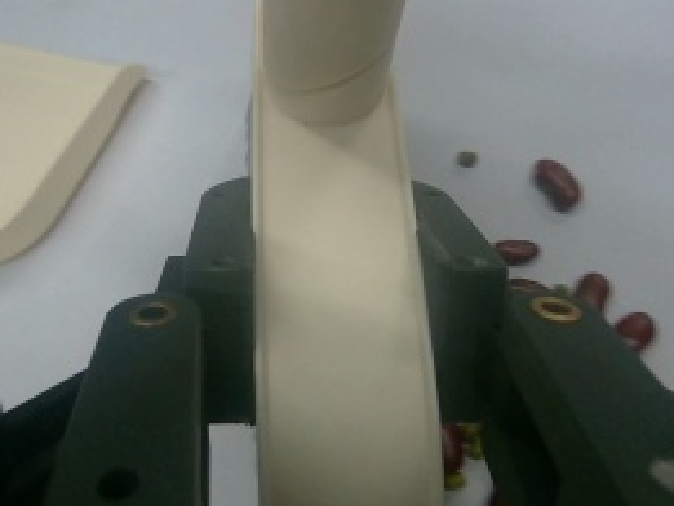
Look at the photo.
How far are point (189, 73) and point (156, 63) from each other? (Unit: centimetres)
1.9
distance camera point (156, 63)
(Unit: centimetres)
23.0
Looking at this photo, what's the depth of point (318, 442)? (Unit: centimetres)
7.4
What's the camera depth reading for point (512, 494)? (Unit: centimetres)
7.5
